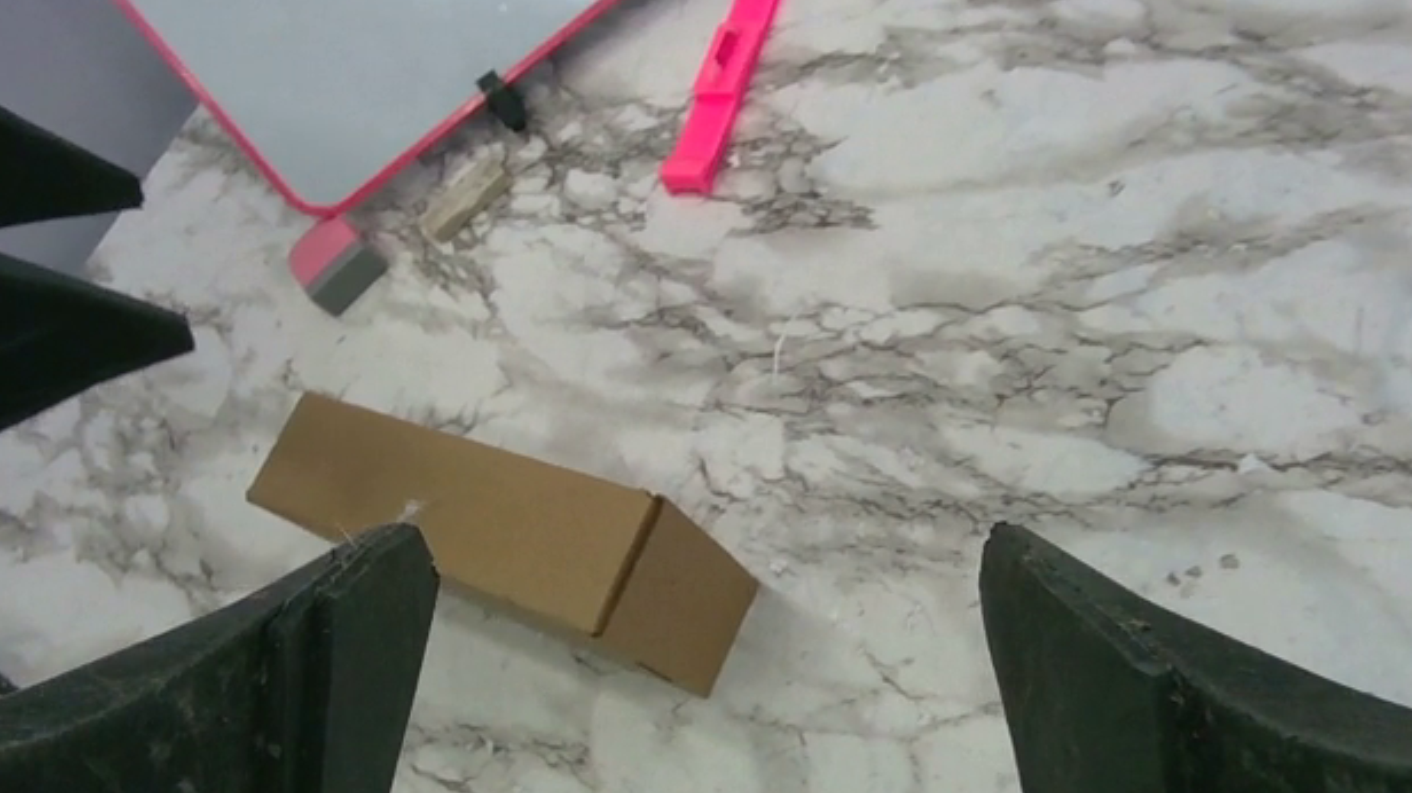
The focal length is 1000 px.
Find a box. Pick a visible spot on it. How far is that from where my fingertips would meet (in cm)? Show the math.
Where the fingertips would meet: pixel (702, 545), depth ~ 14.9 cm
Box: pixel (496, 528), depth ~ 34.2 cm
Forward = object depth - fingertip depth = 34.2 - 14.9 = 19.3 cm
Right of the fingertips ~ -7.8 cm
Down from the fingertips ~ 1.9 cm
Total distance = sqrt(forward**2 + right**2 + down**2) = sqrt(19.3**2 + (-7.8)**2 + 1.9**2) = 20.9 cm
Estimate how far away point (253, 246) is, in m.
0.62
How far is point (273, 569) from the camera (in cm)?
50.0
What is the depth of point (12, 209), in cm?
34.1
